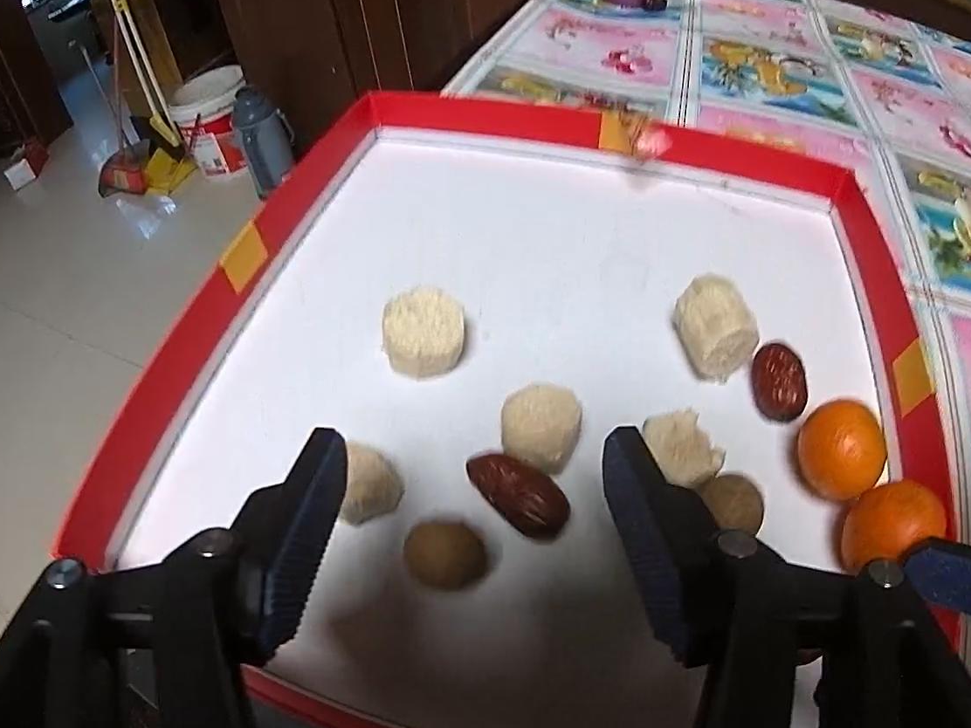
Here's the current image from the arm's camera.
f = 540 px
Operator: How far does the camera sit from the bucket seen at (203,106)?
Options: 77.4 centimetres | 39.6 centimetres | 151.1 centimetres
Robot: 151.1 centimetres
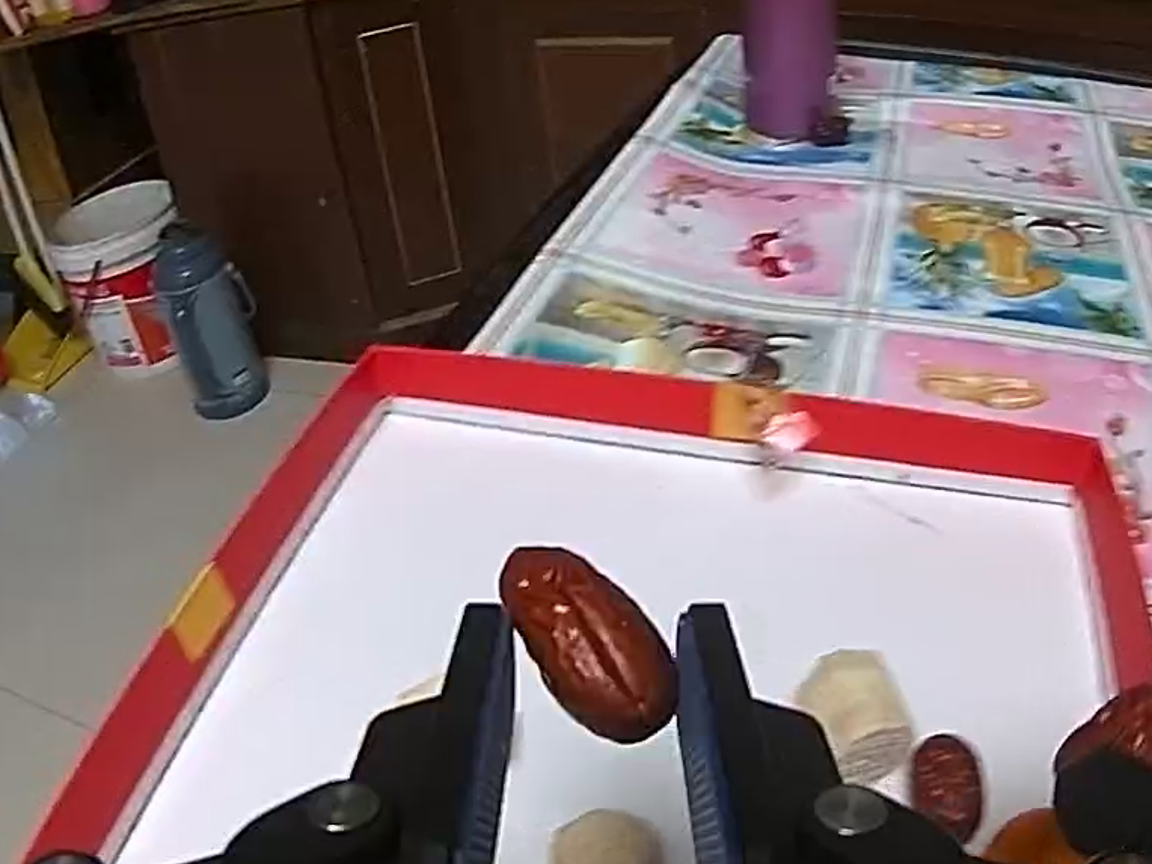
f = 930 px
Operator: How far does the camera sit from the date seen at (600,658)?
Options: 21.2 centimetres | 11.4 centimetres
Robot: 11.4 centimetres
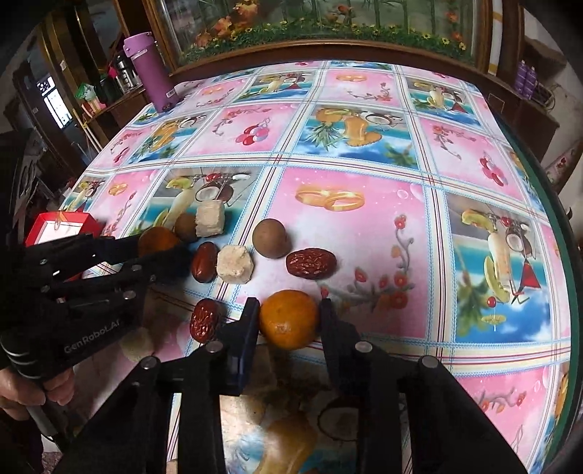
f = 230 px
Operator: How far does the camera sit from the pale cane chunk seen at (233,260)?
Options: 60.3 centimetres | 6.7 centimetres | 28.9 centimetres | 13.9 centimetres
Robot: 13.9 centimetres
